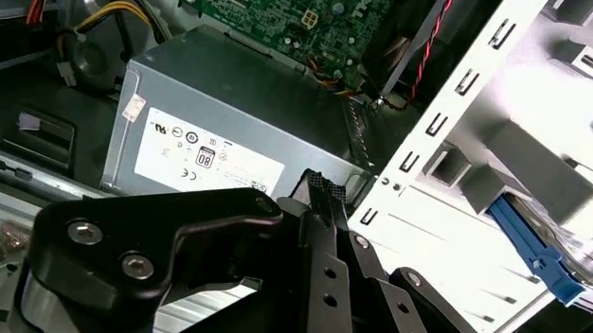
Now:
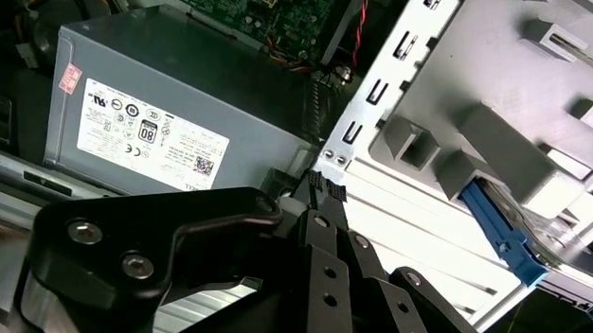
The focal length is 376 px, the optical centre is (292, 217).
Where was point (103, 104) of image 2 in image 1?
[164, 132]
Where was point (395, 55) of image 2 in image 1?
[457, 90]
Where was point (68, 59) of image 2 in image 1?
[134, 89]
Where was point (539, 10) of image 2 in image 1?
[571, 32]
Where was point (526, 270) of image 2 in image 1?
[562, 287]
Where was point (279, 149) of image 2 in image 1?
[332, 175]
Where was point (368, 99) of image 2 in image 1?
[427, 131]
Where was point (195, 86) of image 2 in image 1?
[254, 115]
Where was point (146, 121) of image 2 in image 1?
[204, 148]
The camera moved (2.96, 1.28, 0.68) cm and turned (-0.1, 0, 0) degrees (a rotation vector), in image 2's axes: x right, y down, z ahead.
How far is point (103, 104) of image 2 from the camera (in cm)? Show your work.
Match in image 1: (164, 132)
Lens distortion: small
Without the rotation = (164, 132) rotated by (0.1, 0, 0) degrees = (164, 131)
Shift in x = 164 - 103 = 61 px
Pixels from centre = 164 - 292 = -128 px
Depth = (focal length * move right - pixels from centre * move ahead) / shift = (376 * 2.96 - (-128) * 0.68) / 61 = (1112.96 - (-87.04)) / 61 = 1200 / 61 = 19.7 cm
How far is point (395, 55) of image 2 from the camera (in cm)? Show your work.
Match in image 1: (457, 90)
Lens distortion: small
Without the rotation = (457, 90) rotated by (0.1, 0, 0) degrees = (457, 89)
Shift in x = 457 - 395 = 62 px
Pixels from centre = 457 - 292 = 165 px
Depth = (focal length * move right - pixels from centre * move ahead) / shift = (376 * 2.96 - 165 * 0.68) / 62 = (1112.96 - 112.2) / 62 = 1000.76 / 62 = 16.1 cm
